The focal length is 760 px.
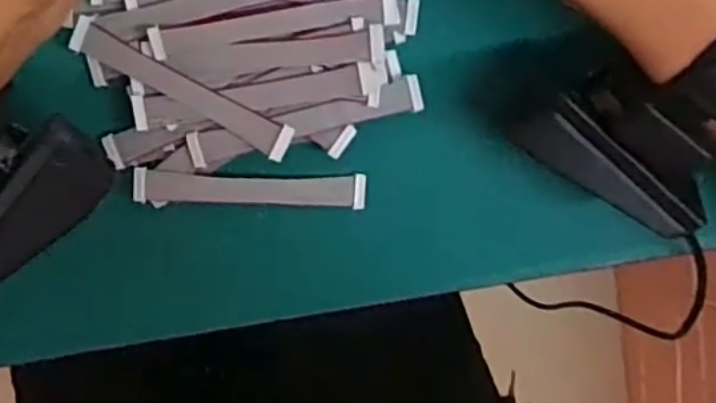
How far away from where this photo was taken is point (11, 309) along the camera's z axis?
0.960ft

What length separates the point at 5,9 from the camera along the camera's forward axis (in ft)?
0.65

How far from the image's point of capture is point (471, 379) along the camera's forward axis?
511 mm

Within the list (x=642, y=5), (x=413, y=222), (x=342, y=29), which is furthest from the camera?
(x=413, y=222)

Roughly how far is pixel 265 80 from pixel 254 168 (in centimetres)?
3.4

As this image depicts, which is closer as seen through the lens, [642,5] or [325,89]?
[642,5]

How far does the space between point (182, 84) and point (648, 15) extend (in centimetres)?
15.5

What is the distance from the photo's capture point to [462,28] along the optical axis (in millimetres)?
292

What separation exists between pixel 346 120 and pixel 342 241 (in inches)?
1.99

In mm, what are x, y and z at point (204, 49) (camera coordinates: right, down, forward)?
(-57, -56, 275)

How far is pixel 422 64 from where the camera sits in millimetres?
293

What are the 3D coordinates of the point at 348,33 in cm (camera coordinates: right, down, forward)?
(-0.4, -6.1, 27.6)

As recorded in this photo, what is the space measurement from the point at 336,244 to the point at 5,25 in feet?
0.50

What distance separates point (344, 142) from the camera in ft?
0.95

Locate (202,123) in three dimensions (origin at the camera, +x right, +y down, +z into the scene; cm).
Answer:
(-5.8, -2.9, 27.9)

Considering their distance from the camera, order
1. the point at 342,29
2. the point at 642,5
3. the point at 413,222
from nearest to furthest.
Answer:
1. the point at 642,5
2. the point at 342,29
3. the point at 413,222

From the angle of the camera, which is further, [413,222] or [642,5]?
[413,222]

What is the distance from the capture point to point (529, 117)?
0.29 m

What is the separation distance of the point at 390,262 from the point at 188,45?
4.56 inches

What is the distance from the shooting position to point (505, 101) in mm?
291

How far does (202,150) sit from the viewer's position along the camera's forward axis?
11.14 inches

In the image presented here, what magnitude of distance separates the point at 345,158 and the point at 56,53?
118 mm
